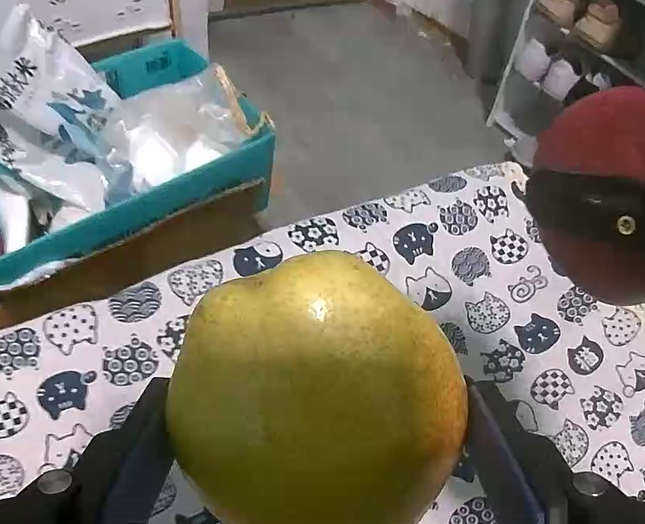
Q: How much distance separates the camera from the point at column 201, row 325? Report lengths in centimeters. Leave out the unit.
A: 9.8
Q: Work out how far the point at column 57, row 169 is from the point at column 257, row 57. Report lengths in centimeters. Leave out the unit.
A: 100.9
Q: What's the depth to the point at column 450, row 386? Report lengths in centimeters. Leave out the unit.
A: 9.9
